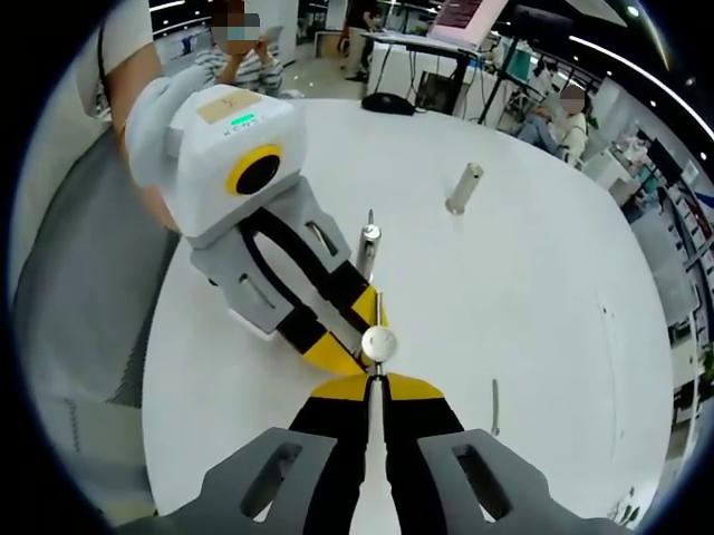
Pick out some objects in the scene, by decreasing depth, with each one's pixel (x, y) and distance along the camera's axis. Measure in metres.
1. black computer mouse: [393, 104], 0.381 m
2. silver metal cylinder: [456, 203], 0.254 m
3. silver metal cylinder: [370, 235], 0.149 m

